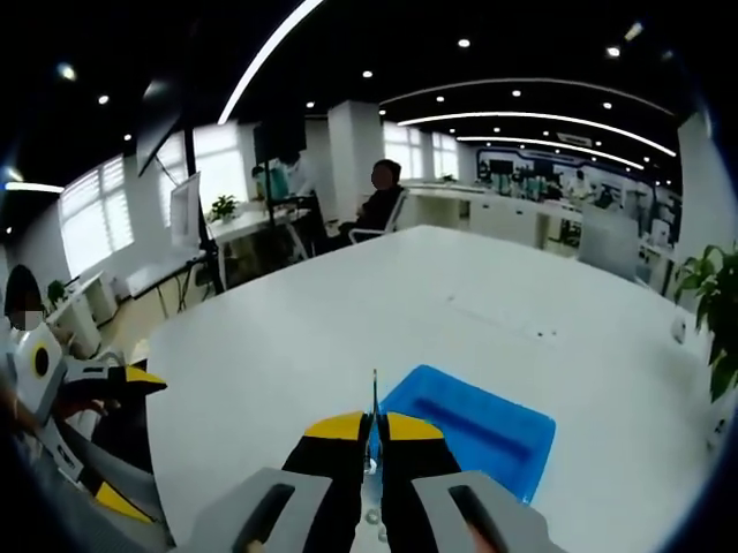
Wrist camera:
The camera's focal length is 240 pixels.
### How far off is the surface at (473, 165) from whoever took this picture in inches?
209.7 inches.

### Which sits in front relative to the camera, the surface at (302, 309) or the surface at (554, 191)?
The surface at (302, 309).

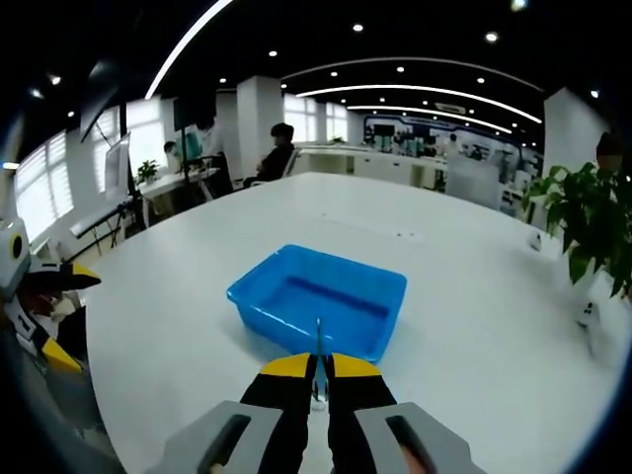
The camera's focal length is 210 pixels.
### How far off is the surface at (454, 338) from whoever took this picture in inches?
7.8 inches.

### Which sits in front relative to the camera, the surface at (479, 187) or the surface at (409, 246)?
The surface at (409, 246).

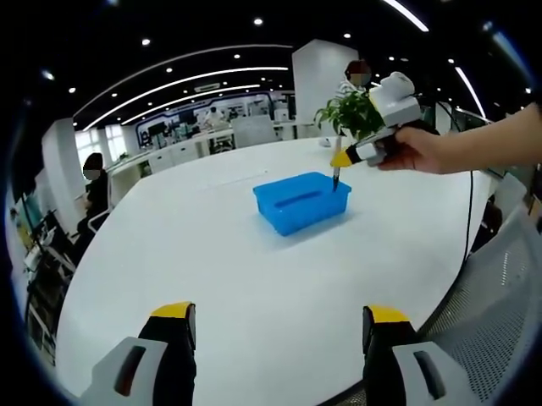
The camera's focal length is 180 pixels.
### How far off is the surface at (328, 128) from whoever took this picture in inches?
90.5 inches.

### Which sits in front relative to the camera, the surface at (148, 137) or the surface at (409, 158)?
The surface at (409, 158).

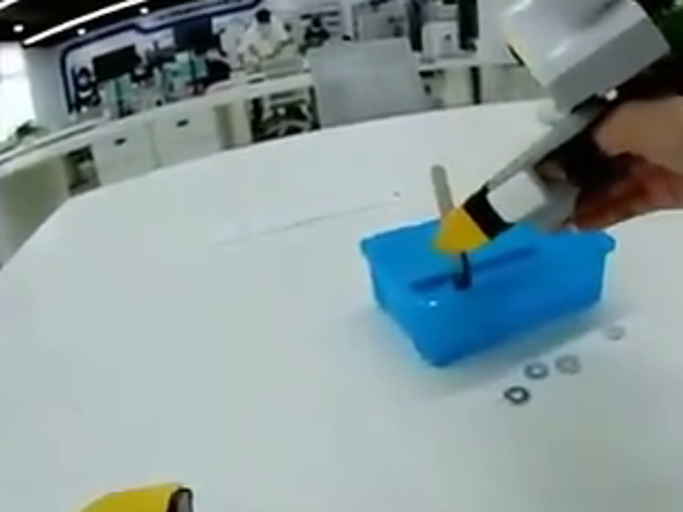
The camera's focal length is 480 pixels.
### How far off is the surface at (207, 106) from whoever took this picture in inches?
96.1 inches.

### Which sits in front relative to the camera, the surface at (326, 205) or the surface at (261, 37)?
The surface at (326, 205).

